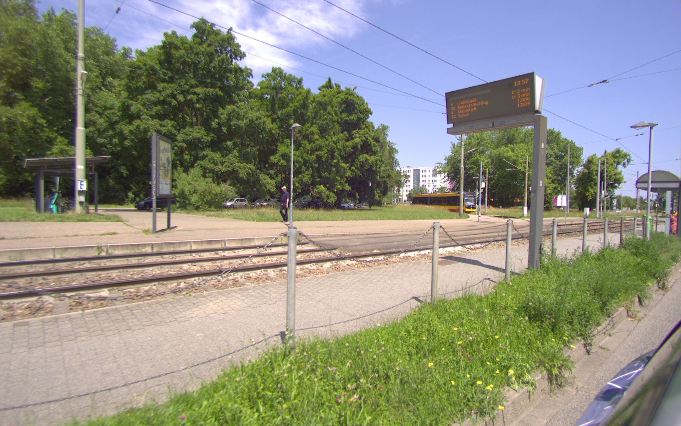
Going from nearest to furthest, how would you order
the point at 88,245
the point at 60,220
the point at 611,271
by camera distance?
the point at 611,271 → the point at 88,245 → the point at 60,220

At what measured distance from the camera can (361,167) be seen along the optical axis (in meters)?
43.7

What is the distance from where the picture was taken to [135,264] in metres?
7.11

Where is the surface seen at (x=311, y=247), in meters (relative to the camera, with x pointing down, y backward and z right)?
(1.20, -11.22, -0.78)

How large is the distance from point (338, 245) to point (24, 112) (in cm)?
3808

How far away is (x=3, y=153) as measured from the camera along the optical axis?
114 ft

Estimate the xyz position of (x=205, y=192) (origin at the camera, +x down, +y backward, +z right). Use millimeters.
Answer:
(-1134, -25358, -9407)

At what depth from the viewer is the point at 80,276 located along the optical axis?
6.34 metres

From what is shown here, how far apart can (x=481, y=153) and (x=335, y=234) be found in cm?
7060

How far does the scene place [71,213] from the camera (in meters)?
16.0

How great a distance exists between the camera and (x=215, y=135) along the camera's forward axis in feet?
105

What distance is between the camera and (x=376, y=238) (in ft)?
43.2

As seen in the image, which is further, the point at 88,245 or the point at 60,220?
the point at 60,220

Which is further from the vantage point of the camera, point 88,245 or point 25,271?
point 88,245

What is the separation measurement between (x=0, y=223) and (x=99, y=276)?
10344 millimetres

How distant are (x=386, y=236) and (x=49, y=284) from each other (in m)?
10.4

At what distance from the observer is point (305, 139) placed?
126 feet

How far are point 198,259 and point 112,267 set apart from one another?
164 centimetres

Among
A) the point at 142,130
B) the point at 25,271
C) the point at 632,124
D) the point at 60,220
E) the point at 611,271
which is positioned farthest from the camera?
the point at 142,130

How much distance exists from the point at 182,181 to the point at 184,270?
21.2 m

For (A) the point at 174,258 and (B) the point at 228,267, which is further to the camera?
(A) the point at 174,258

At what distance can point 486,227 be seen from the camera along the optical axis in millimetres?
20671

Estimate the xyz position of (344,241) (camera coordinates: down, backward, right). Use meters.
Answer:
(1.06, -11.76, 0.30)
